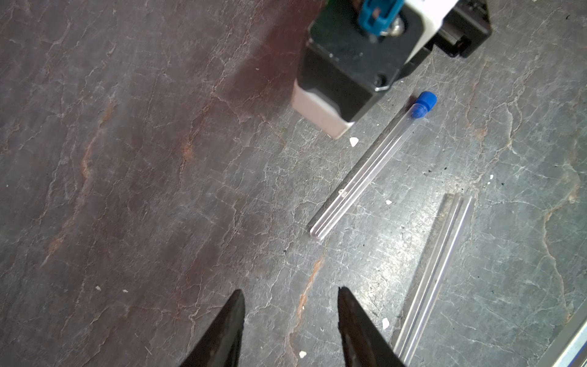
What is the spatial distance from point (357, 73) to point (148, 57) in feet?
0.84

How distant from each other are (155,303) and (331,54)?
0.25 m

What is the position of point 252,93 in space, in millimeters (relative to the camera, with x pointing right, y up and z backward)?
(-41, 86, -214)

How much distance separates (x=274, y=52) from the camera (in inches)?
8.50

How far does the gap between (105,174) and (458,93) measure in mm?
367

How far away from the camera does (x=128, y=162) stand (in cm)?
21.7

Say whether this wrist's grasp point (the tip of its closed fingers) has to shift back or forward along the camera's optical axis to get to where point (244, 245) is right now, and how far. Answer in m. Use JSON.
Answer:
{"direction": "forward", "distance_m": 0.107}

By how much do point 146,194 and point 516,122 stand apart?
0.37 meters

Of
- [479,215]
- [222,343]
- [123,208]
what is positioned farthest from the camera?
[123,208]

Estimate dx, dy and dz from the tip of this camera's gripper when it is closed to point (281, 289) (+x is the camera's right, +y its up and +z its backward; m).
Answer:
(-0.010, -0.045, -0.101)

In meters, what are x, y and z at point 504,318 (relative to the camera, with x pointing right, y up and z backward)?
(0.186, -0.112, -0.181)

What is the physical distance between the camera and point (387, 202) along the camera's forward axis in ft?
0.64

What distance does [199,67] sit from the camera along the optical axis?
0.723 feet

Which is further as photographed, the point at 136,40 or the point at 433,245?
the point at 136,40

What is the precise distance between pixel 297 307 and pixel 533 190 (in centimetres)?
23.9

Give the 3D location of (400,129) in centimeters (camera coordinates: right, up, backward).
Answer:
(10.6, 4.8, -20.0)

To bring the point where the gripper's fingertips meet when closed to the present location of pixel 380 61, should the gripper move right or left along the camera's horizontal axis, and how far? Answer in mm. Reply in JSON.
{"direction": "right", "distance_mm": 30}

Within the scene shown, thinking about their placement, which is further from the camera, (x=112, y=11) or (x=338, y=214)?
(x=112, y=11)

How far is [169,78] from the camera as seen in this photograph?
0.22m

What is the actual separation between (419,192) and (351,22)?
16.9cm

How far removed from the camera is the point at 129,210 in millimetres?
213

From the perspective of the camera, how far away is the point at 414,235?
0.629 ft

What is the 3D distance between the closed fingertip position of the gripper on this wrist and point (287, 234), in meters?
0.10

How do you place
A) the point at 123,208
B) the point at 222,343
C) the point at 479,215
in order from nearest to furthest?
the point at 222,343 → the point at 479,215 → the point at 123,208

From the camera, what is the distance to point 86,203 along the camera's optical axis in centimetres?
21.7

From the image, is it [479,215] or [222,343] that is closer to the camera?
[222,343]

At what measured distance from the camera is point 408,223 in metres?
0.19
